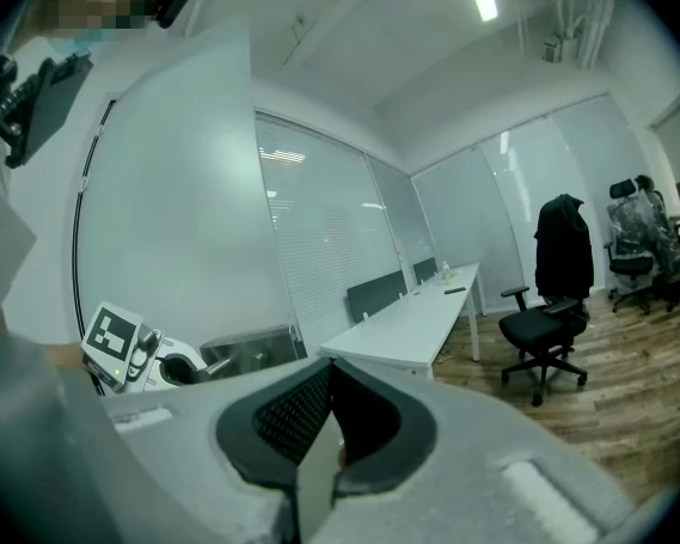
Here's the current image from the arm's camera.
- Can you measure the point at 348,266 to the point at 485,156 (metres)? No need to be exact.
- 2.4 meters.
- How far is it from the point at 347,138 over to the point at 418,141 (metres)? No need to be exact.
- 1.4 meters.
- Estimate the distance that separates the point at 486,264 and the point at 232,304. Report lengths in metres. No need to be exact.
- 2.8 meters.
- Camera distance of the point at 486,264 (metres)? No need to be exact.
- 2.0 meters.
